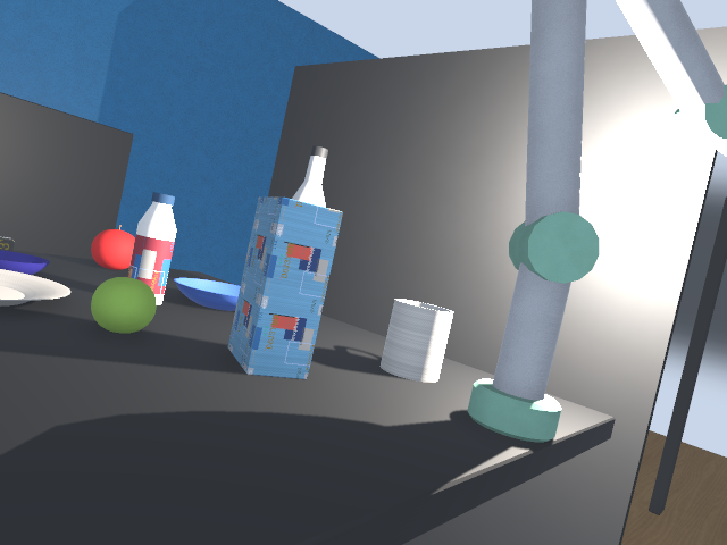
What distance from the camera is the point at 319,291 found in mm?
519

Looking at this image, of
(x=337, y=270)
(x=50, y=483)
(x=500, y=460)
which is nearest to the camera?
(x=50, y=483)

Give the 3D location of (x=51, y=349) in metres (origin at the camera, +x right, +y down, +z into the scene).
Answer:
(-0.266, 0.065, 0.449)

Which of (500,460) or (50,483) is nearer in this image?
(50,483)

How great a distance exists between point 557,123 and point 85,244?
232.0 centimetres

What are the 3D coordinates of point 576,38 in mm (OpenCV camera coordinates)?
(195, -215, 481)

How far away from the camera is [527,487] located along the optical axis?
886mm

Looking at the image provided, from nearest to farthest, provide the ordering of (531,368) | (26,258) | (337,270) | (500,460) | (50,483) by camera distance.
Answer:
1. (50,483)
2. (500,460)
3. (531,368)
4. (26,258)
5. (337,270)

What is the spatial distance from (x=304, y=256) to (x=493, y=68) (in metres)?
0.698

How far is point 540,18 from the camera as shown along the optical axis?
49.1cm

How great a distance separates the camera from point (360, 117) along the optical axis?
121.7 cm

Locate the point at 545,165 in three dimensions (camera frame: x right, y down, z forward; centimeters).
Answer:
(16.9, -10.0, 48.8)

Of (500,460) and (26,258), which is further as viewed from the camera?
(26,258)

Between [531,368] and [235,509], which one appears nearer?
[235,509]

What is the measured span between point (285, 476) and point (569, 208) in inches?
13.62

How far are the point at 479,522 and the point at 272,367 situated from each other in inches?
24.64

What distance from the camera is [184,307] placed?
77.5 cm

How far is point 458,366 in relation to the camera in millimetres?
778

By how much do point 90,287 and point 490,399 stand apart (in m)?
0.592

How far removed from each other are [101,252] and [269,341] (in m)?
0.607

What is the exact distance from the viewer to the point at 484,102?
1014 millimetres

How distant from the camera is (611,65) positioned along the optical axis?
870mm

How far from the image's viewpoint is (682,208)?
0.783 m
